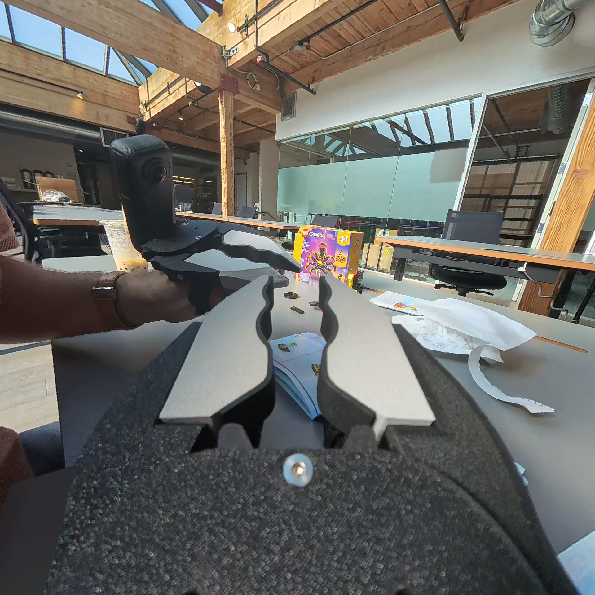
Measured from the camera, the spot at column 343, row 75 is 163.8 inches away.
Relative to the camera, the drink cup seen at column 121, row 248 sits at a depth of 21.4 inches.
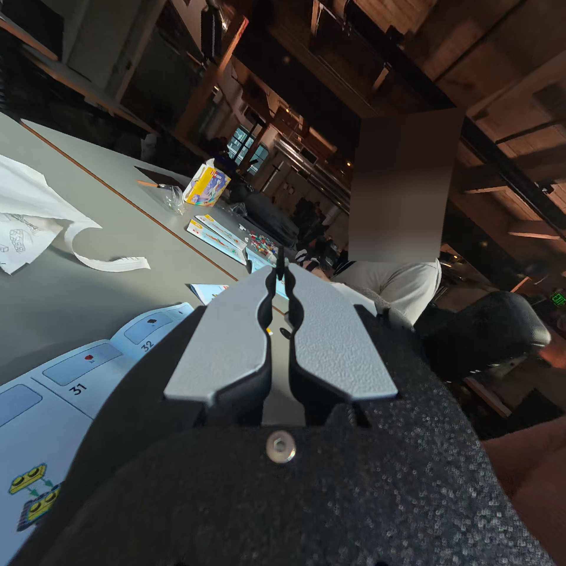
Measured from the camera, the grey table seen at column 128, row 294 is 11.0 inches away.
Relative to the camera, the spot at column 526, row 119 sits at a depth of 112.3 inches.
